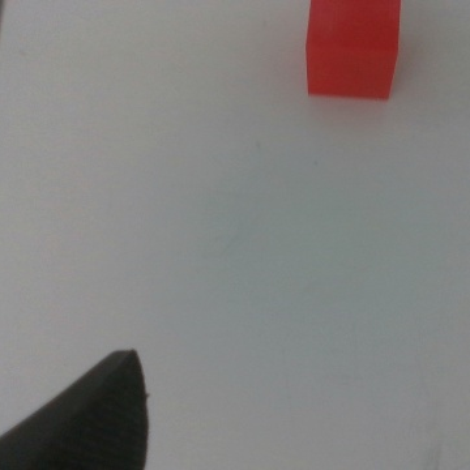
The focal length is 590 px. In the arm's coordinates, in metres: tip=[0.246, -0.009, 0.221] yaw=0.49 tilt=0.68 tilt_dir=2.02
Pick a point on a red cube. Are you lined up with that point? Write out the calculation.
Red cube: at (350, 47)
Going straight down, the gripper lands at: (315, 415)
Offset right in the picture: about 0.024 m
Offset up in the picture: about 0.190 m
Picture right, in the arm's axes = (cos(yaw), sin(yaw)) = (cos(0.49), sin(0.49)) = (0.882, 0.471)
Picture up, in the arm's axes = (-sin(yaw), cos(yaw)) = (-0.471, 0.882)
Move = offset right * picture right + offset up * picture up = 0.024 * (0.882, 0.471) + 0.190 * (-0.471, 0.882) = (-0.068, 0.179) m
Target = tip + move = (0.246, -0.009) + (-0.068, 0.179) = (0.178, 0.170) m
Distance to move = sqrt((-0.068)^2 + 0.179^2) = 0.191 m
Lined up (within 0.02 m)? 0.191 >= 0.02, so no
